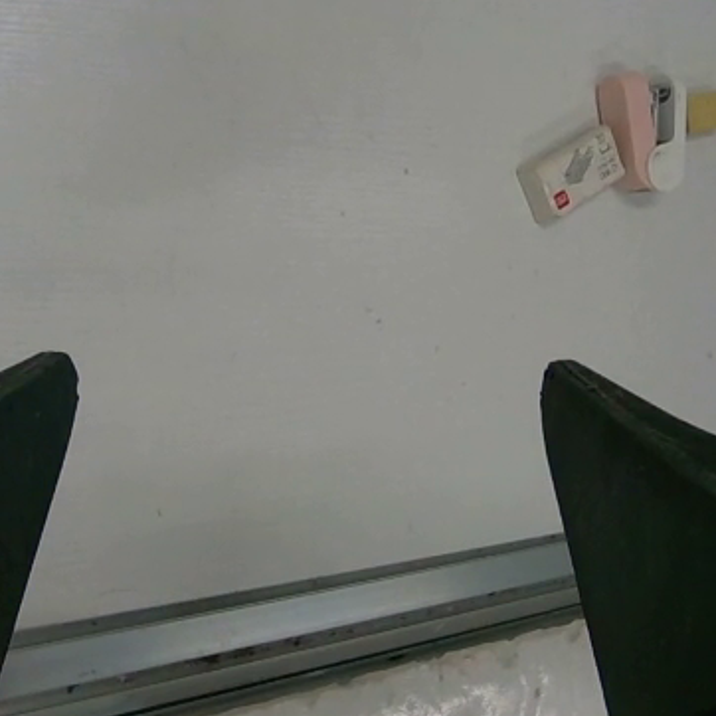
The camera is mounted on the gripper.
Ignoring sideways offset, the white eraser is ahead of the fingertips along the gripper's axis by 21.1 centimetres.
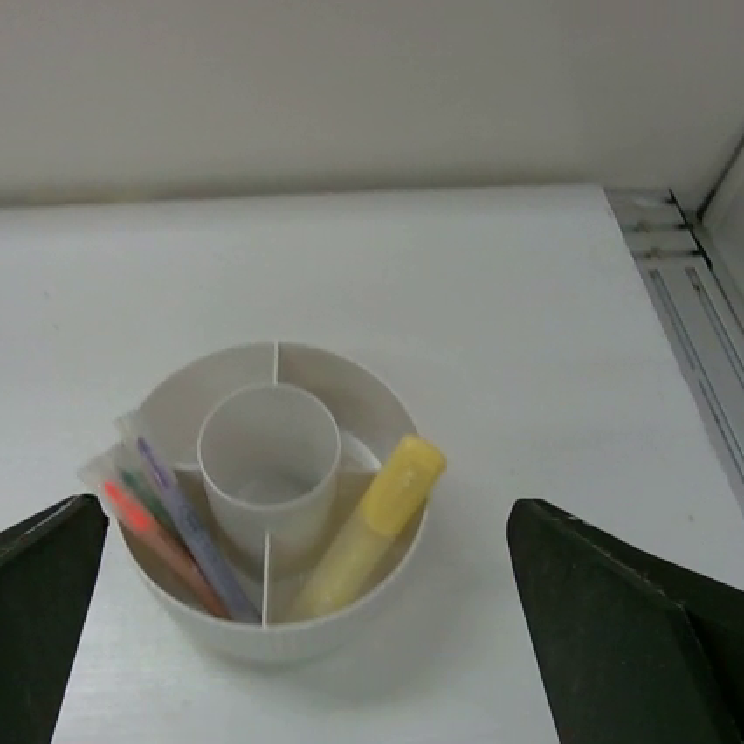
Ignoring sideways offset, the yellow highlighter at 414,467 is ahead of the fingertips along the gripper's axis by 9.7 centimetres.
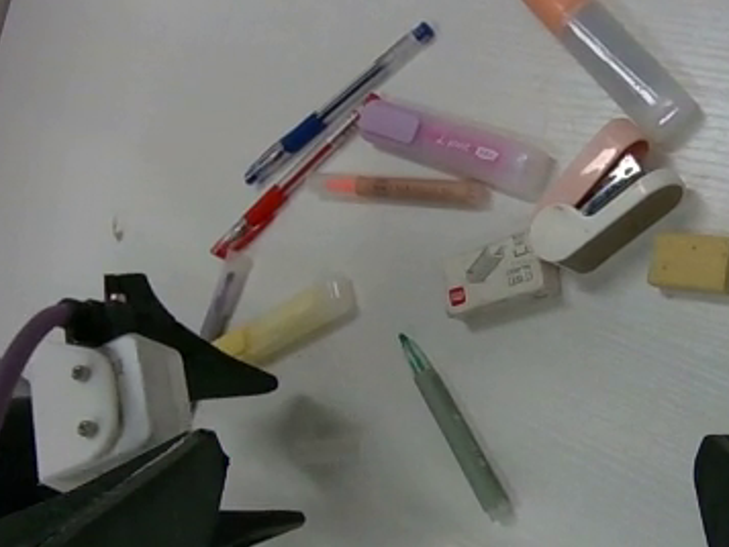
Ignoring sideways offset, the pink marker at 464,150 is ahead of the fingertips along the gripper's axis by 24.4 centimetres.
